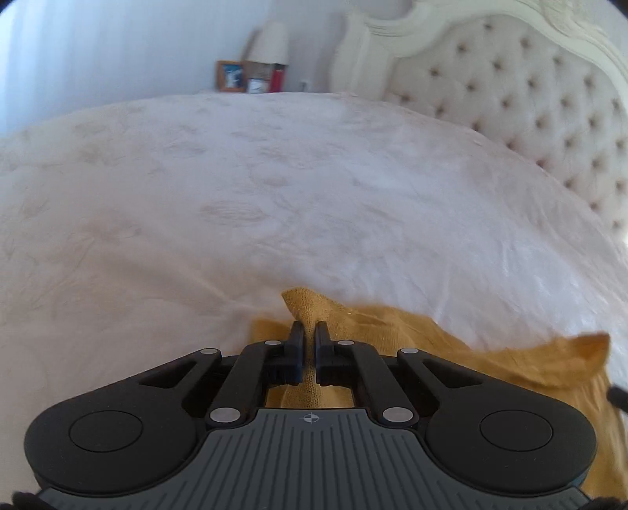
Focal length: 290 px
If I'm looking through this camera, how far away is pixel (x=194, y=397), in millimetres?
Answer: About 70 mm.
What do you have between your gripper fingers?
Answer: A piece of mustard-yellow fabric.
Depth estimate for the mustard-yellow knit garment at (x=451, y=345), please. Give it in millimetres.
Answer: About 184 mm.
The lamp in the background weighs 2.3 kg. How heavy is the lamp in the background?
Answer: 2.3 kg
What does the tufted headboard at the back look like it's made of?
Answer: It looks like padded, buttoned upholstery set in a cream-coloured carved frame.
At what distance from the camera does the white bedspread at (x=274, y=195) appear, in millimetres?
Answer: About 299 mm.
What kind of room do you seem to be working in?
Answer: It looks like a bedroom.
